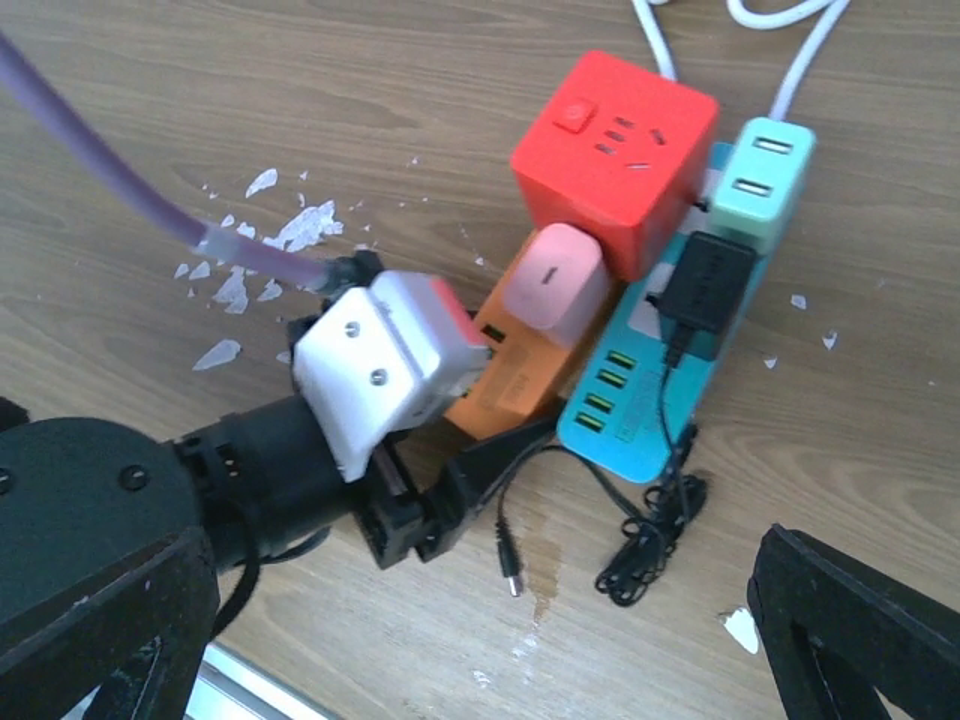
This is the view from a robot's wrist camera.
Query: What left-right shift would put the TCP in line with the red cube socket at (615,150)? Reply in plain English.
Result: Measured left/right from the fingertips, the red cube socket at (615,150) sits 0.051m right.
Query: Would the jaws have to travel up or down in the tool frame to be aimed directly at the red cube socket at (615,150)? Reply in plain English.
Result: To aim directly at the red cube socket at (615,150), the end effector must shift, in its own frame, up.
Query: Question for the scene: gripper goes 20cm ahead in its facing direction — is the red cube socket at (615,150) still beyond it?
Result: Nope.
